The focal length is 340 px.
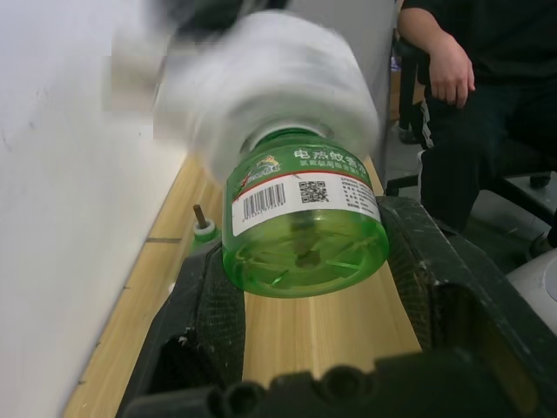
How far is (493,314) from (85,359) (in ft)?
1.12

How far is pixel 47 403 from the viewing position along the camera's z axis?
0.864 ft

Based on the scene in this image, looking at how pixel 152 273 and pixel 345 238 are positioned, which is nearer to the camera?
pixel 345 238

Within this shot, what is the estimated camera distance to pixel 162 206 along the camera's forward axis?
449 mm

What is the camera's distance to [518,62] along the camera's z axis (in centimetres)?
88.4

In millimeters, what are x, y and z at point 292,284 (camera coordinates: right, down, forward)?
(4, 20, 89)

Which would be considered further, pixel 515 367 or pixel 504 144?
pixel 504 144

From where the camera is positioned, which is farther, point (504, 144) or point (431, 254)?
point (504, 144)

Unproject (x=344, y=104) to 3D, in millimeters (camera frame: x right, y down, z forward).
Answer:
(19, -31, 101)

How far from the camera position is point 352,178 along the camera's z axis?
0.08m

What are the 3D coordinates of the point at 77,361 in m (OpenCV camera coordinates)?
(-0.175, 0.134, 0.297)

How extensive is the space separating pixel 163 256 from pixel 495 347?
35.0 cm

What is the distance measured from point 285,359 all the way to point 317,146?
0.24 m

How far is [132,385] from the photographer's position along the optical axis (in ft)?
0.20

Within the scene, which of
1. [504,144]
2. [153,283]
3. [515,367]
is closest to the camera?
[515,367]

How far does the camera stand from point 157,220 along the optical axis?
0.42 meters

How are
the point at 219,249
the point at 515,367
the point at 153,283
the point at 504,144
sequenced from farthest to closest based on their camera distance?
1. the point at 504,144
2. the point at 153,283
3. the point at 219,249
4. the point at 515,367

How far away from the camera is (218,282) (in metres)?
0.08

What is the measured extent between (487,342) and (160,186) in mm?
439

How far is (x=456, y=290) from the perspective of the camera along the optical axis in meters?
0.06

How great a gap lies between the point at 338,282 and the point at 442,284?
3.6 centimetres

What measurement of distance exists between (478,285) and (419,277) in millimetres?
10

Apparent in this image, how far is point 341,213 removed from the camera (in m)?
0.07
